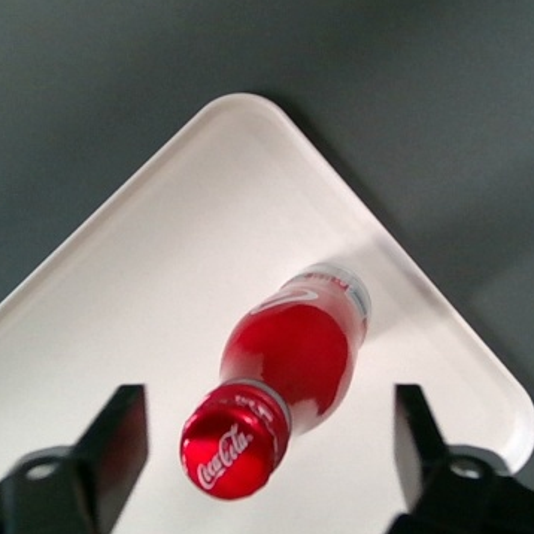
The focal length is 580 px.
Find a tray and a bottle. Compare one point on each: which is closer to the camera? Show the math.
Tray: pixel (237, 205), depth ~ 33.6 cm
Bottle: pixel (287, 364), depth ~ 19.5 cm
Depths: 19.5 < 33.6
Closer to the camera: bottle
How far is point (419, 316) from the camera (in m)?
0.321
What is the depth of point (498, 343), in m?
0.317
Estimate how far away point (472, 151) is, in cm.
31.6
